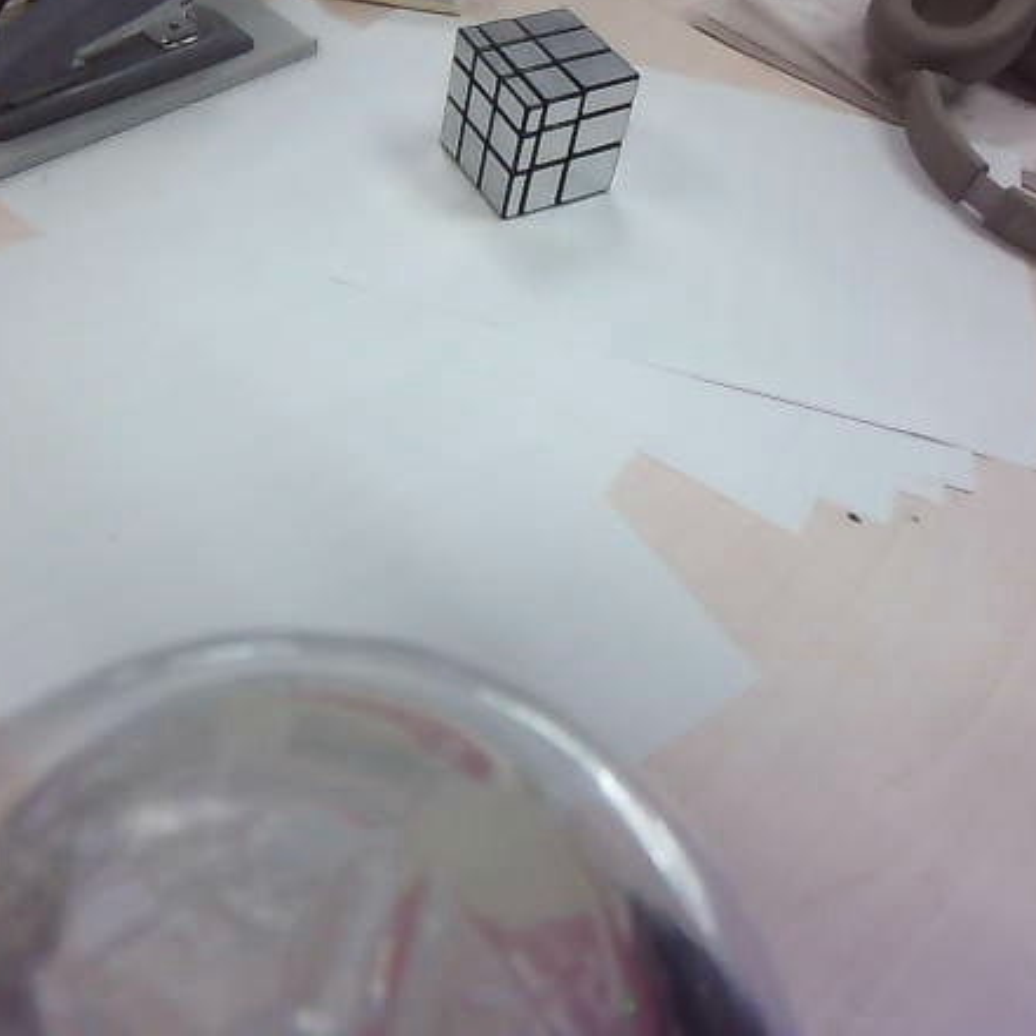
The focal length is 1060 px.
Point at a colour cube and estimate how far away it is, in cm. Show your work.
Location: (541, 90)
Endpoints: (524, 213), (553, 10)
Apparent span = sqrt((553 - 524)**2 + (213 - 10)**2) = 205 px
True span ~ 8.7 cm
Depth = focal length * true span / apparent span = 1060 * 8.7 / 205 = 45.0 cm
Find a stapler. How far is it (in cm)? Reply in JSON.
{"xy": [123, 27], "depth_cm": 46.7}
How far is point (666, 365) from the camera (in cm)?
42.9
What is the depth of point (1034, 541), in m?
0.398
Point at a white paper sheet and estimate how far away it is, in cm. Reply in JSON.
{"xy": [144, 454], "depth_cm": 37.2}
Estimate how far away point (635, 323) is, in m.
0.442
